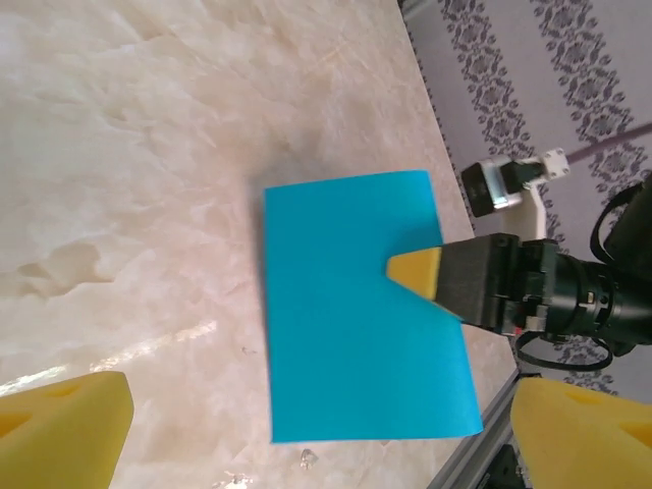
Operator: Give an estimate of the distance between the sheet at [357, 326] and the surface at [606, 245]. Tell me briefly.
Robot: Estimated: 18.0 centimeters.
Operator: does the sheet at [357, 326] sit further than 40 centimeters away from the lens
Robot: Nope
Operator: If I'm looking through this camera, how far away is the surface at [43, 38]? Answer in a sentence.
Robot: It's about 24.1 centimeters away.
Operator: Is distance camera to the surface at [432, 60] smaller than 100 centimeters?
Robot: Yep
